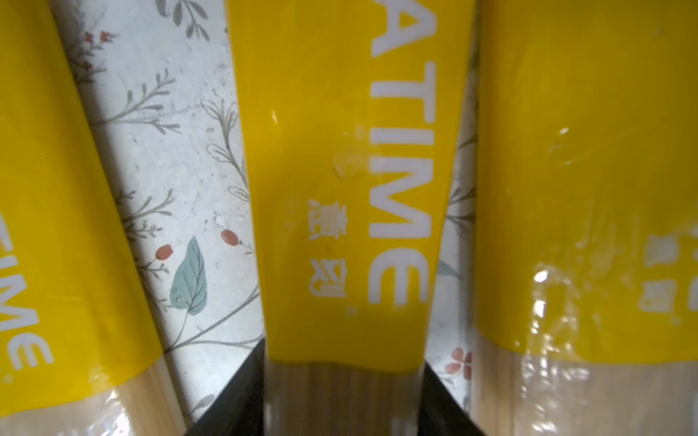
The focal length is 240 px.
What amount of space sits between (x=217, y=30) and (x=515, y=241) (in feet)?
0.427

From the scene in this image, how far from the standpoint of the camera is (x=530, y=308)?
0.080 metres

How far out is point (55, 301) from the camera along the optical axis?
86 millimetres

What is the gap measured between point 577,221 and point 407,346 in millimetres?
63

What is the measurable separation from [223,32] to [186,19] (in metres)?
0.015

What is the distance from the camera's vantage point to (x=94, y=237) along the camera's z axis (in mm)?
92

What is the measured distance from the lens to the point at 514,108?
76 mm

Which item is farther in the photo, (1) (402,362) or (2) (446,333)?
(2) (446,333)

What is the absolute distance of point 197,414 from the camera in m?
0.117

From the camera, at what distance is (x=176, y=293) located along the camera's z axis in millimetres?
109

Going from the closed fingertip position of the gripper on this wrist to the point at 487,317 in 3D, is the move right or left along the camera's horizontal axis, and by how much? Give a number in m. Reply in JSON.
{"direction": "right", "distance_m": 0.057}

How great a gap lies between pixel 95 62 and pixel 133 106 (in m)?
0.021

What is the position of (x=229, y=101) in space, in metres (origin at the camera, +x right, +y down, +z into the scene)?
(-0.043, -0.042, 0.098)

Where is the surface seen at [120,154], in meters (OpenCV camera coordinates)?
(-0.091, -0.023, 0.103)

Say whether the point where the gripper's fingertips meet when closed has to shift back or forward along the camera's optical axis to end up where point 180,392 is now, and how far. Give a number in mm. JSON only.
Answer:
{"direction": "forward", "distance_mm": 21}

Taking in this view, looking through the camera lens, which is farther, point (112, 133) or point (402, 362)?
point (112, 133)

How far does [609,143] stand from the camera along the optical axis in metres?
0.070

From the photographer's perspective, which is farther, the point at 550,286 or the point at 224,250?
the point at 224,250

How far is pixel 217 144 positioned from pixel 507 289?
12.0 cm

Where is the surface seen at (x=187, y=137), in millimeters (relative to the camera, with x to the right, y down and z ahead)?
(-61, -29, 101)

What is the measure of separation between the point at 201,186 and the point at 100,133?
4.7 centimetres

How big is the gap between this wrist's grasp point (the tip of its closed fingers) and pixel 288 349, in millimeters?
36

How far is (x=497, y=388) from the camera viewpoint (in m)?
0.092

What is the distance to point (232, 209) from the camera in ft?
0.339

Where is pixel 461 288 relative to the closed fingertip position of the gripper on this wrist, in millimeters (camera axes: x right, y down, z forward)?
(54, -20, 9)
